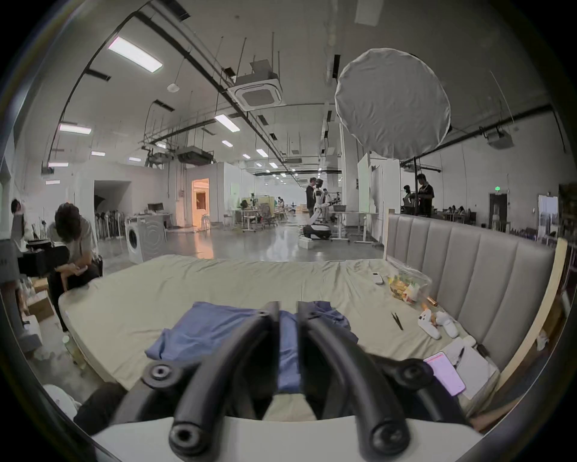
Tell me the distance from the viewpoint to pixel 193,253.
I'd say 319cm.
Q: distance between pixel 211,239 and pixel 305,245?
I'd say 292cm.
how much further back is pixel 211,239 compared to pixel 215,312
About 413cm.
